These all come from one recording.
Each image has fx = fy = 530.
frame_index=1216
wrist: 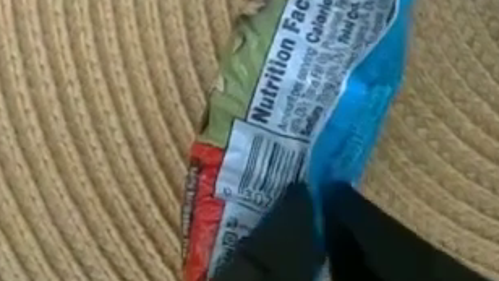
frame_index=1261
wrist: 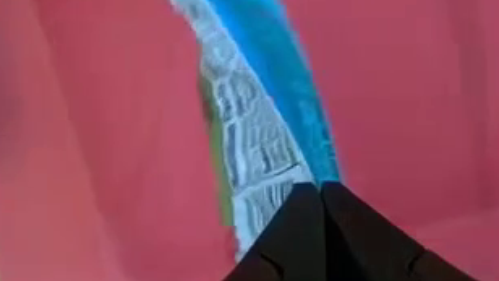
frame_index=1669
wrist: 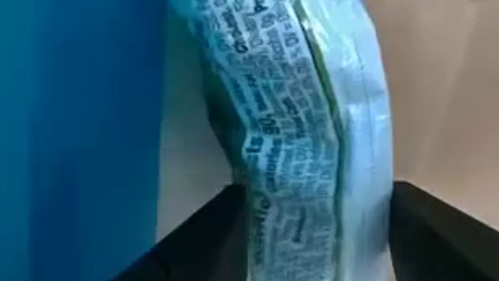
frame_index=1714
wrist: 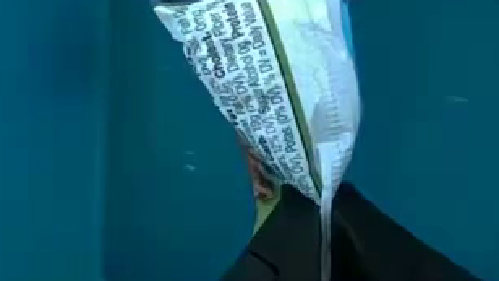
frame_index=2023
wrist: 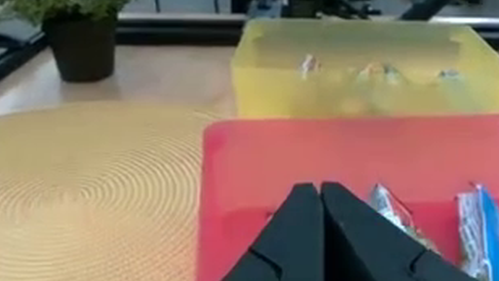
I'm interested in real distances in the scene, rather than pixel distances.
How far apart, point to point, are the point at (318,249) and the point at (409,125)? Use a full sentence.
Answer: distance from the point at (318,249) to the point at (409,125) is roughly 31.4 centimetres
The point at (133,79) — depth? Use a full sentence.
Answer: The distance from the camera to the point at (133,79) is 63.3 centimetres.
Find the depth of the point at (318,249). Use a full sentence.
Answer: The camera is separated from the point at (318,249) by 7.6 centimetres.
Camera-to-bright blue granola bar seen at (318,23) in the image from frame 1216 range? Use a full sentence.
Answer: The image puts the bright blue granola bar seen at (318,23) in the image from frame 1216 at a depth of 9.9 centimetres.
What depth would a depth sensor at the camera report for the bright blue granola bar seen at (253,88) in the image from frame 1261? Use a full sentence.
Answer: As far as I can tell, the bright blue granola bar seen at (253,88) in the image from frame 1261 is 13.0 centimetres from the camera.
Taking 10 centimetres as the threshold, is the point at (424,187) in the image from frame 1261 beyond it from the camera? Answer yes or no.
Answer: Yes.
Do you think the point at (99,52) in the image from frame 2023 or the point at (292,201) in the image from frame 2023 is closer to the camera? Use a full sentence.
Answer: Of the point at (99,52) in the image from frame 2023 and the point at (292,201) in the image from frame 2023, the camera is closer to the point at (292,201) in the image from frame 2023.
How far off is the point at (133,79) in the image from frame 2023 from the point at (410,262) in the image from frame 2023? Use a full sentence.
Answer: The direct distance between the point at (410,262) in the image from frame 2023 and the point at (133,79) in the image from frame 2023 works out to 59.2 centimetres.
